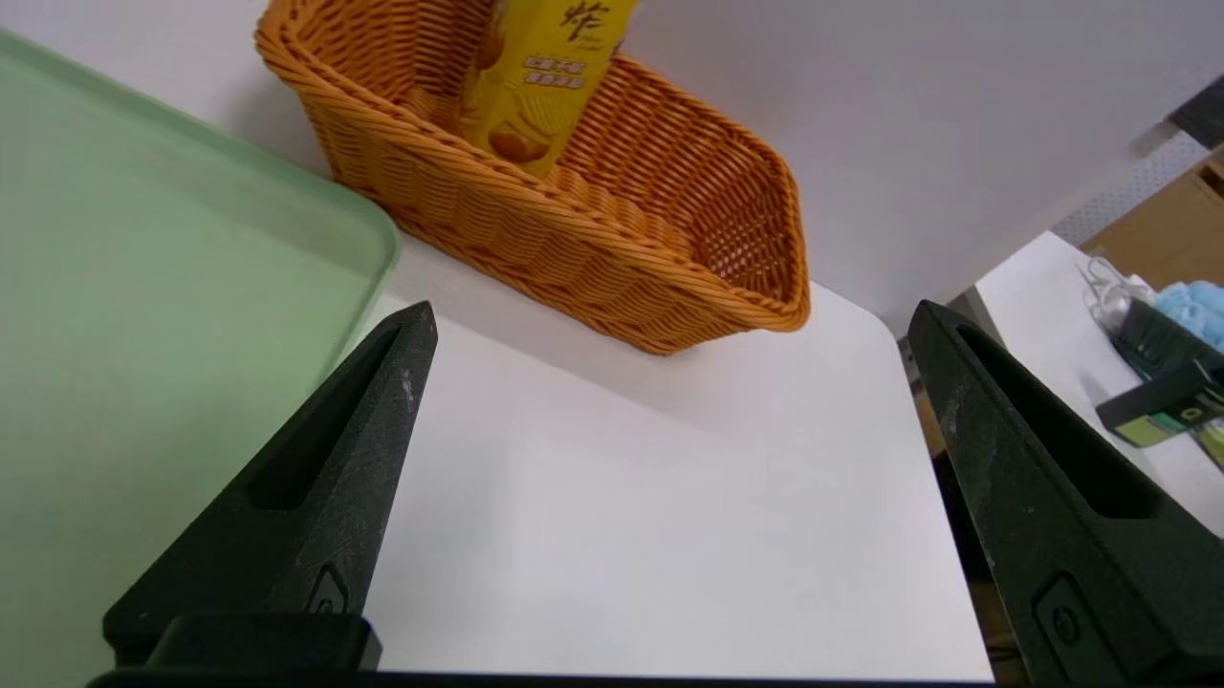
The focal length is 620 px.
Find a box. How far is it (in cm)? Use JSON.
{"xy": [545, 76], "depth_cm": 31.0}
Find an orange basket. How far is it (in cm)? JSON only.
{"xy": [574, 240], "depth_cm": 30.0}
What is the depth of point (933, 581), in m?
0.383
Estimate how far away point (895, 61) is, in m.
0.404
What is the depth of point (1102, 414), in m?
0.664
